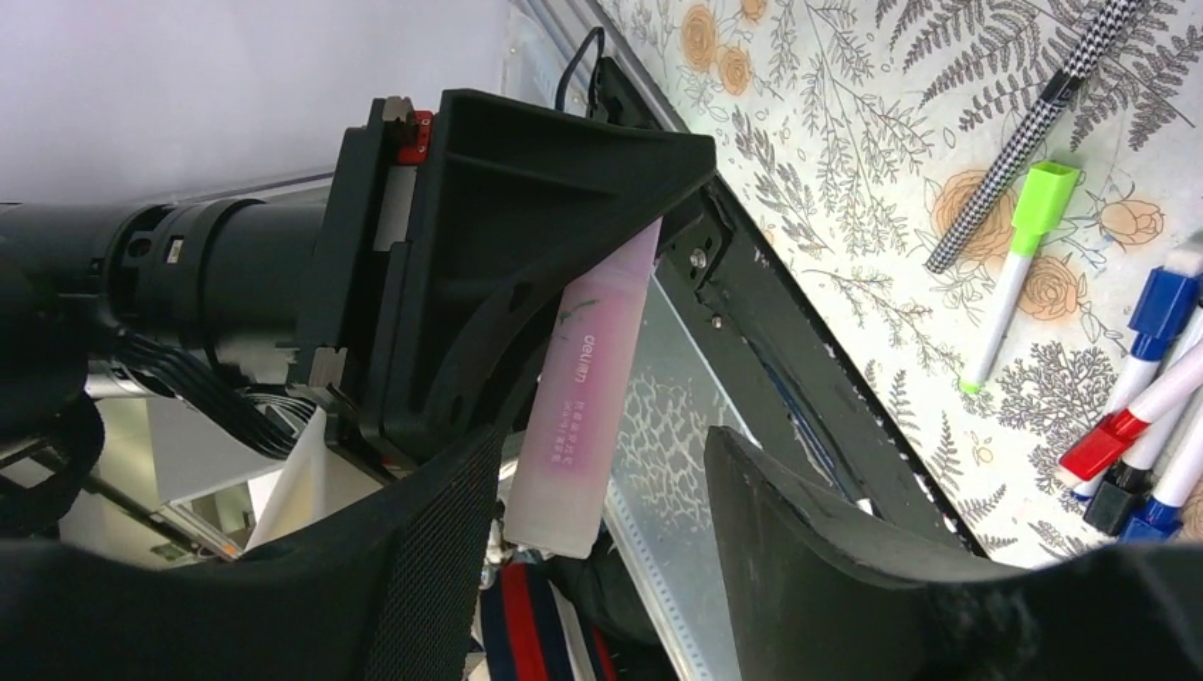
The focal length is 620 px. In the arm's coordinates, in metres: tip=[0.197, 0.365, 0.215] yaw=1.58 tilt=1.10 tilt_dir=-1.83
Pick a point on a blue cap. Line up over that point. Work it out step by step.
Blue cap: at (1171, 290)
Going straight down, the gripper lands at: (1099, 237)
Error right in the image ≈ 0.031 m
Error up in the image ≈ -0.002 m
Image right, in the arm's axes = (cos(yaw), sin(yaw)) = (cos(1.58), sin(1.58)) = (-0.009, 1.000)
Image up, in the arm's axes = (-sin(yaw), cos(yaw)) = (-1.000, -0.009)
Move = error right × image right + error up × image up = 0.031 × (-0.009, 1.000) + (-0.002) × (-1.000, -0.009) = (0.002, 0.031) m
New position = tip + move = (0.197, 0.365) + (0.002, 0.031) = (0.199, 0.396) m
Distance to move = √(0.002² + 0.031²) = 0.031 m
Lined up to begin with (within 0.02 m)? 0.031 ≥ 0.02, so no
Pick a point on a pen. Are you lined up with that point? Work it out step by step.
Pen: at (1050, 183)
Going straight down, the gripper lands at: (1099, 237)
Error right in the image ≈ -0.018 m
Error up in the image ≈ 0.017 m
Image right, in the arm's axes = (cos(yaw), sin(yaw)) = (cos(1.58), sin(1.58)) = (-0.009, 1.000)
Image up, in the arm's axes = (-sin(yaw), cos(yaw)) = (-1.000, -0.009)
Move = error right × image right + error up × image up = -0.018 × (-0.009, 1.000) + 0.017 × (-1.000, -0.009) = (-0.017, -0.018) m
New position = tip + move = (0.197, 0.365) + (-0.017, -0.018) = (0.180, 0.347) m
Distance to move = √((-0.017)² + (-0.018)²) = 0.025 m
Lined up (within 0.02 m)? 0.025 ≥ 0.02, so no
